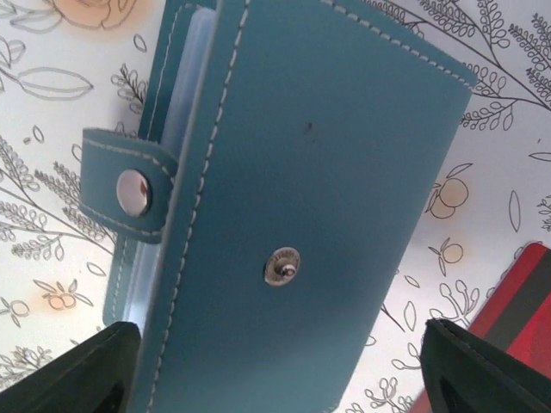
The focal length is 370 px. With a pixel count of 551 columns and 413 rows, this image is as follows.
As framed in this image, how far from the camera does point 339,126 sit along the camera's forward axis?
0.07 metres

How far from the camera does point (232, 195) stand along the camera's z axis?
0.06 metres

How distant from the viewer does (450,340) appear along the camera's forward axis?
8.0 centimetres

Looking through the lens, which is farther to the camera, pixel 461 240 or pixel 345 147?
pixel 461 240

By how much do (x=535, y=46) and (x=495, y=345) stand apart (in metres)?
0.10

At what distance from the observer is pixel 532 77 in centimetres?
10.6

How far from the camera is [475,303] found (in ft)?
0.41

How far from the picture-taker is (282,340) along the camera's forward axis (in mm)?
84

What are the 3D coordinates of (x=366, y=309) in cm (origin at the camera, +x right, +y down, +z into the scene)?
(2.5, 2.8, 10.0)

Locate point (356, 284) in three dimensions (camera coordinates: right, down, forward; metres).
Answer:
(0.020, 0.019, 0.092)

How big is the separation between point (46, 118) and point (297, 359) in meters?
0.10

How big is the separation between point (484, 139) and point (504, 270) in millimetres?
45

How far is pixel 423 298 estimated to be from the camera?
0.12 meters

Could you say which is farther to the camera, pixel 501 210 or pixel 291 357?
pixel 501 210

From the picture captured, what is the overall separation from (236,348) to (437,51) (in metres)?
0.07

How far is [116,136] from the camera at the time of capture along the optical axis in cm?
7.8

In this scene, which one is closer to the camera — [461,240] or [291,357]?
[291,357]

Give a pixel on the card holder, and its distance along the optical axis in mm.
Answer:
(299, 197), 70 mm
